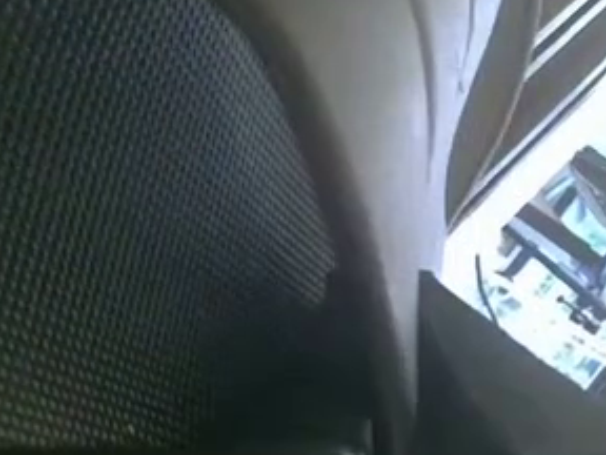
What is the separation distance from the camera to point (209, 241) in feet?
0.292

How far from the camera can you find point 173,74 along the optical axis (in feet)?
0.260

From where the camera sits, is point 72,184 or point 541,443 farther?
point 72,184

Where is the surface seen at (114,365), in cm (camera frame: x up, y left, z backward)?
(-1.7, 2.3, -8.8)

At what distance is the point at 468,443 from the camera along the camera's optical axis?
0.236ft

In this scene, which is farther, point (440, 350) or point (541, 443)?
point (440, 350)

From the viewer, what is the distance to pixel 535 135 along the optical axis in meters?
0.259

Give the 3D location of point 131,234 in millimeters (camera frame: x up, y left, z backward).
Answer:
(-1, 21, -84)

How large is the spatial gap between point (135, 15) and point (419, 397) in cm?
5.8

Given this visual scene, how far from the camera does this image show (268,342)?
3.85 inches

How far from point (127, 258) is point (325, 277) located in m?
0.027

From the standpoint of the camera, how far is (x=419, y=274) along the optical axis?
0.325 feet

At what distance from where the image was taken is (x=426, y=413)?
85 millimetres

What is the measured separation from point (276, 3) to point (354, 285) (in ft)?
0.121

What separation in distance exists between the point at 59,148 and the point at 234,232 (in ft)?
0.079

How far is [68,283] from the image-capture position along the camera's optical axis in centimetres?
8.2

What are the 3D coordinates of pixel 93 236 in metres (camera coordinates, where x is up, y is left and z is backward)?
(-0.001, 0.025, -0.082)

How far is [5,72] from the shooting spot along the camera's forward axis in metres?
0.072
